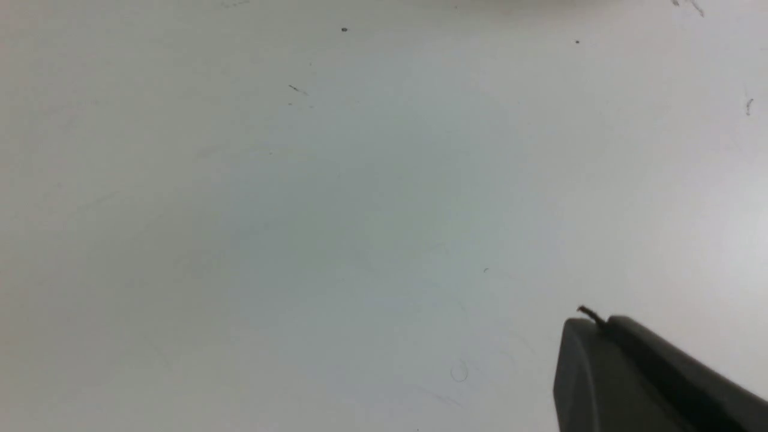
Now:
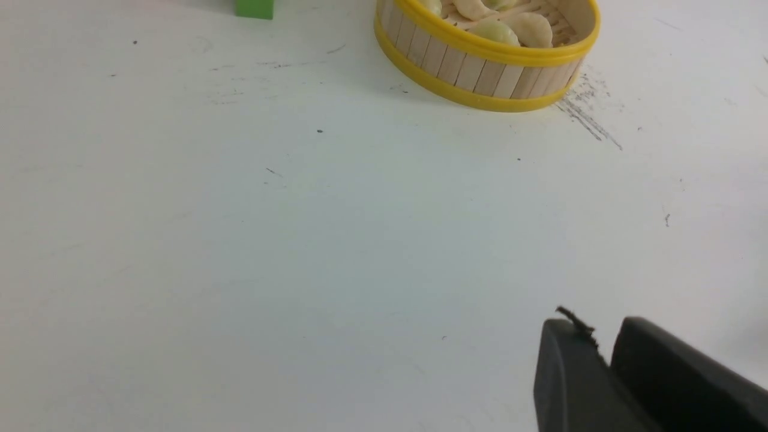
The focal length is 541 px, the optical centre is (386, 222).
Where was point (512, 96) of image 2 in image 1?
out of view
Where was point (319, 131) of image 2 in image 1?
[344, 29]
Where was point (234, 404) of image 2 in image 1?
[278, 351]
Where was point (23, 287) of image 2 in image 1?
[65, 245]
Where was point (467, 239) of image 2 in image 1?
[512, 154]
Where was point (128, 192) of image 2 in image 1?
[149, 130]
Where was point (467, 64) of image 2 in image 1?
out of view
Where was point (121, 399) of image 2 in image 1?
[173, 352]
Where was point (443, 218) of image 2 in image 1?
[485, 130]
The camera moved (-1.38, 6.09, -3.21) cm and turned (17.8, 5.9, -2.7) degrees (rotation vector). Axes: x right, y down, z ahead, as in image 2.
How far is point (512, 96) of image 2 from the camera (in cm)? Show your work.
Same point in image 1: out of view, so can't triangulate
Estimated depth ≈ 51.4 cm
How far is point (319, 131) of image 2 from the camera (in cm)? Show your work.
Same point in image 1: (344, 29)
Lens distortion: small
Without the rotation = (344, 29) rotated by (-17.8, -5.9, 2.7) degrees = (296, 201)
Parallax in y = 201 - 131 = 70 px
Pixels from centre = 201 - 222 = -21 px
Depth = (focal length * move down - pixels from centre * move ahead) / parallax = (541 * 6.09 - (-21) * (-3.21)) / 70 = (3294.69 - 67.41) / 70 = 3227.28 / 70 = 46.1 cm
